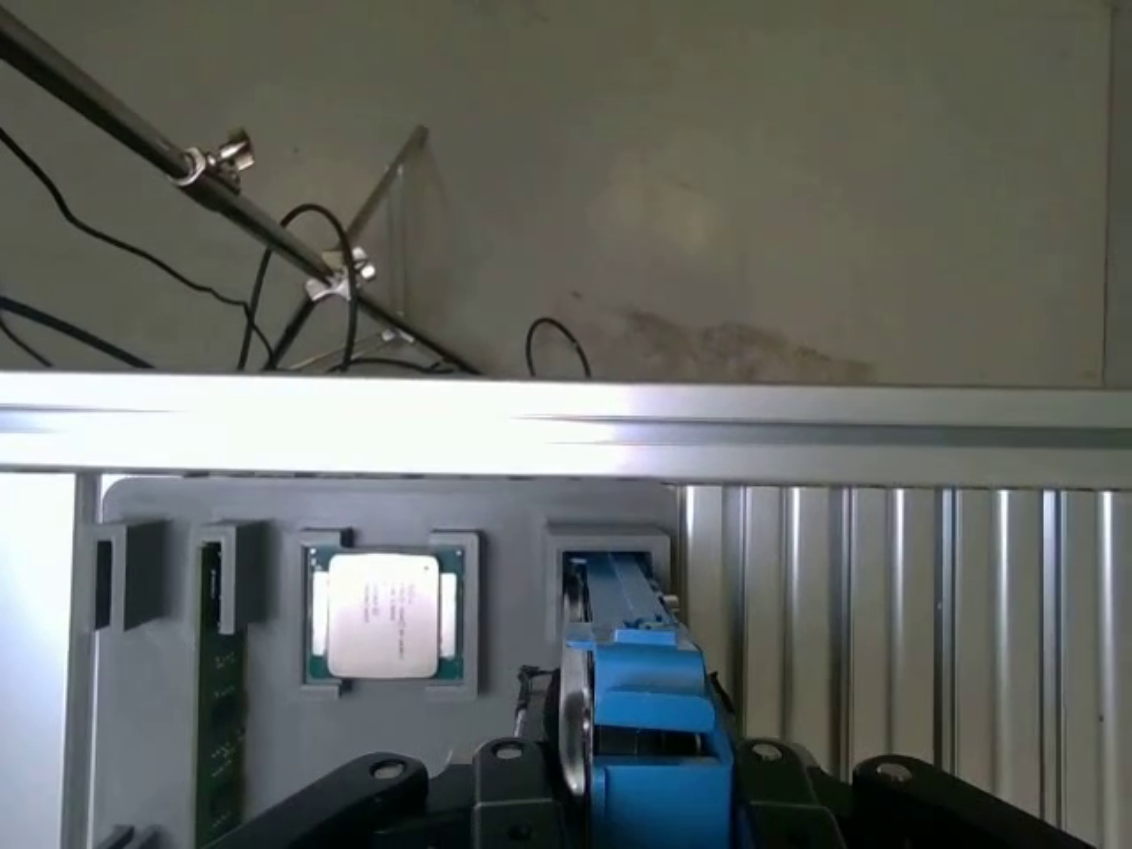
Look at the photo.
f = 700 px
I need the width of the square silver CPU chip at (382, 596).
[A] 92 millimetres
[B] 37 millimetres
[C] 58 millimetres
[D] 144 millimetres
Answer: [B]
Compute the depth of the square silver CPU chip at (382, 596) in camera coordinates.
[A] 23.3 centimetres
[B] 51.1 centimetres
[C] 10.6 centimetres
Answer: [A]
